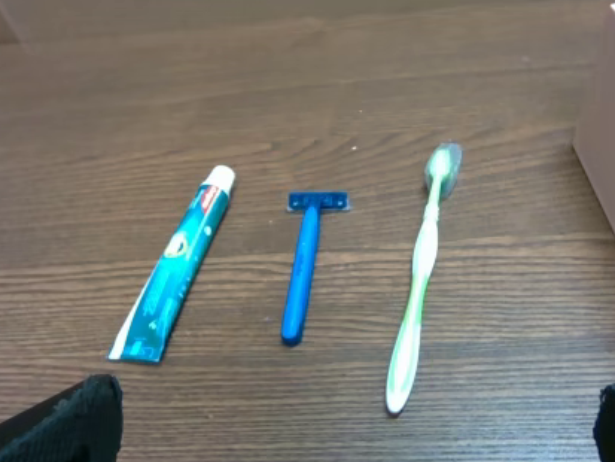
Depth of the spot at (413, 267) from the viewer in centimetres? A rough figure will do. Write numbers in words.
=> twenty-eight centimetres
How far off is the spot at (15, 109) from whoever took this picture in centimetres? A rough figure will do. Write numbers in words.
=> fifty-one centimetres
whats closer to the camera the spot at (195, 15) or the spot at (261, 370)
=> the spot at (261, 370)
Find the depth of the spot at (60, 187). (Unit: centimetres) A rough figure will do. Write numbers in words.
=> forty centimetres
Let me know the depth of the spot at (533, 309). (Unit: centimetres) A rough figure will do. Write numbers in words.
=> twenty-five centimetres
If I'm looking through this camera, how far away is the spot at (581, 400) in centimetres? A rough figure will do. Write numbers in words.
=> twenty-one centimetres
